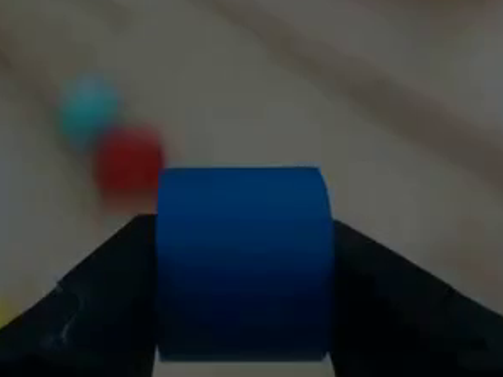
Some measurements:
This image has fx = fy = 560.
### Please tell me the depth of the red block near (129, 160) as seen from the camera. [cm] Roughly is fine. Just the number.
29

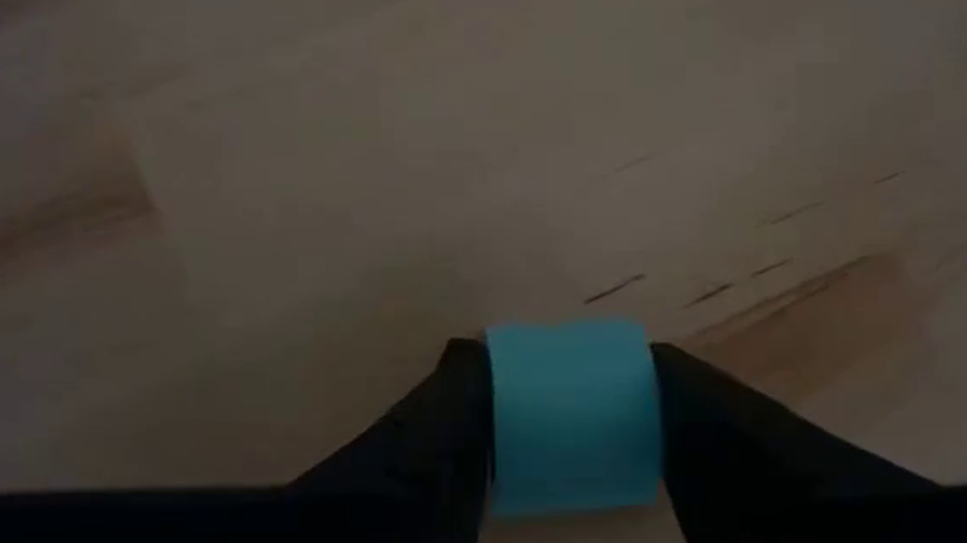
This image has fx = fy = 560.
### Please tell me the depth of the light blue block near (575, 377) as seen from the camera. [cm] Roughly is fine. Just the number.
9

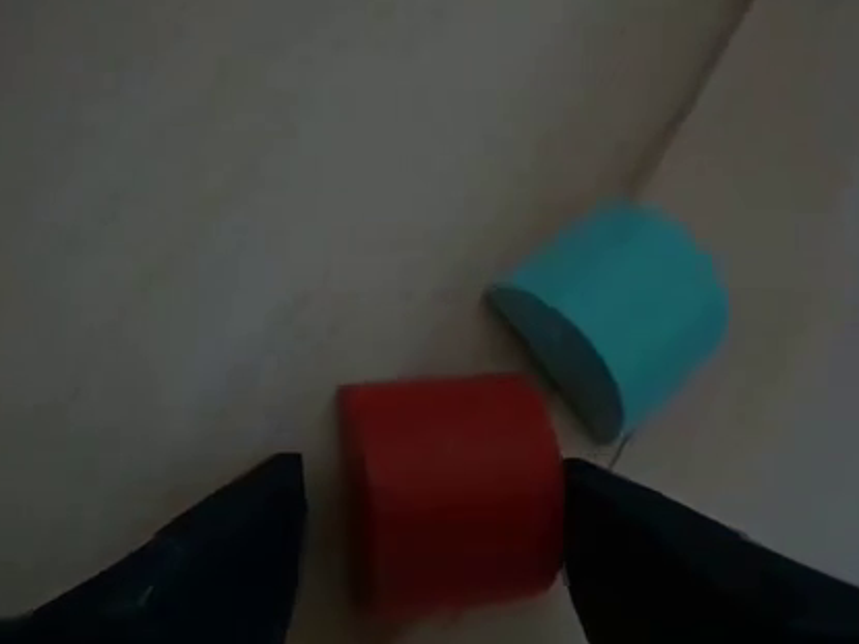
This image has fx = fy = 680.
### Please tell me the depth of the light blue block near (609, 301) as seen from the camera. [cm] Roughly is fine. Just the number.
11

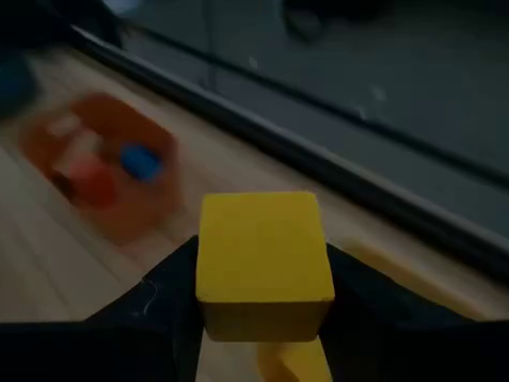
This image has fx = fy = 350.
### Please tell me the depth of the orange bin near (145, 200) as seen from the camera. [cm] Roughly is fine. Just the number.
28

